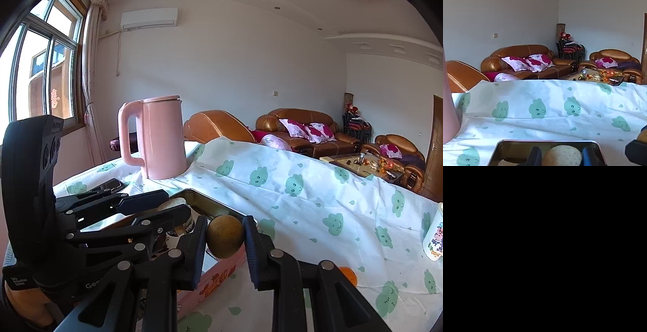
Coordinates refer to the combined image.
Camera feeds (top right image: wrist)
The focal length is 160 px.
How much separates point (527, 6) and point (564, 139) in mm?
3749

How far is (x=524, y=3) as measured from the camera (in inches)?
131.01

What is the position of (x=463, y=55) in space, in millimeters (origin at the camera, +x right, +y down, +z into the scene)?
(-1332, -494, 2277)

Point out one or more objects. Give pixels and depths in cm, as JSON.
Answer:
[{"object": "shiny metal tin", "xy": [505, 145], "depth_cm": 21.6}]

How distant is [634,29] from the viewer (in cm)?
363.3

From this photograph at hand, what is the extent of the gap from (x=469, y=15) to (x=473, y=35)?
37.1cm

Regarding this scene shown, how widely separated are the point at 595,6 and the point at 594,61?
1.820 m

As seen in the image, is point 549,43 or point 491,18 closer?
point 491,18

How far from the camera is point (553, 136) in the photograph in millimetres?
283

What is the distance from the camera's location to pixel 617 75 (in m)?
2.355

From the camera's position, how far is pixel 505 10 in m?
2.909

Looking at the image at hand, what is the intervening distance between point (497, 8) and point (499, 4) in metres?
0.109

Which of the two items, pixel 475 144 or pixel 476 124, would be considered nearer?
pixel 475 144

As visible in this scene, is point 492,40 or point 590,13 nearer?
point 492,40

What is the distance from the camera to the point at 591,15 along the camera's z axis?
417.3 centimetres

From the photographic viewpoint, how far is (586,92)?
0.427 metres

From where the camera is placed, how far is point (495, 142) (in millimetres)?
262

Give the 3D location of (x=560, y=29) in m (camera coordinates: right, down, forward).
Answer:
(0.450, -1.696, 4.691)
